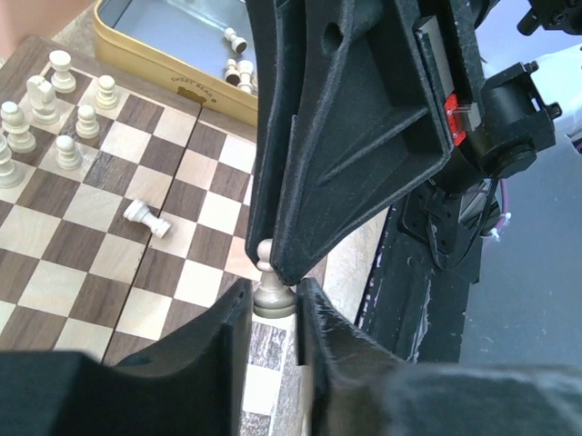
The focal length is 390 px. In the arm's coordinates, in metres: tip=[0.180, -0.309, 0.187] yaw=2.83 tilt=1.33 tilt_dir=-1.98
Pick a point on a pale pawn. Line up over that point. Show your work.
Pale pawn: pixel (22, 141)
Where the gripper would land: (279, 287)
Offset right in the image ≈ -0.142 m
Offset up in the image ≈ 0.124 m
Image right, in the arm's axes = (cos(yaw), sin(yaw)) = (cos(2.83), sin(2.83)) = (-0.952, 0.307)
Image up, in the arm's axes = (-sin(yaw), cos(yaw)) = (-0.307, -0.952)
Move = offset right * image right + offset up * image up = -0.142 * (-0.952, 0.307) + 0.124 * (-0.307, -0.952) = (0.097, -0.162) m
New position = tip + move = (0.180, -0.309) + (0.097, -0.162) = (0.277, -0.471) m
Distance to move = sqrt(0.097^2 + (-0.162)^2) = 0.189 m
Lined up before the move (within 0.02 m)? 0.189 >= 0.02, so no
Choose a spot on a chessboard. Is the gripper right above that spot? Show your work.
Chessboard: pixel (73, 282)
Where the gripper would land: (279, 287)
Offset right in the image ≈ -0.091 m
Offset up in the image ≈ 0.036 m
Image right, in the arm's axes = (cos(yaw), sin(yaw)) = (cos(2.83), sin(2.83)) = (-0.952, 0.307)
Image up, in the arm's axes = (-sin(yaw), cos(yaw)) = (-0.307, -0.952)
Move = offset right * image right + offset up * image up = -0.091 * (-0.952, 0.307) + 0.036 * (-0.307, -0.952) = (0.076, -0.062) m
New position = tip + move = (0.180, -0.309) + (0.076, -0.062) = (0.256, -0.371) m
Distance to move = sqrt(0.076^2 + (-0.062)^2) = 0.098 m
Lined up (within 0.02 m)? 0.098 >= 0.02, so no
